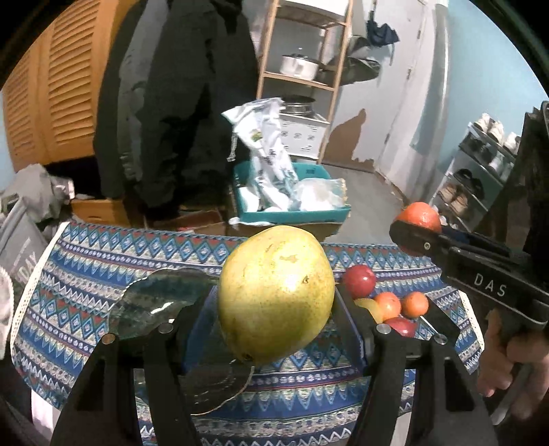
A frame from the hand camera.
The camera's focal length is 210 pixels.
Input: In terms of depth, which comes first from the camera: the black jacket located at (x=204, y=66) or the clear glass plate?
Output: The clear glass plate.
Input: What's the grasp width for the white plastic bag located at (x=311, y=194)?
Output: Around 102mm across.
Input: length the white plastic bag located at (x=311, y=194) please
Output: I'd guess 157mm.
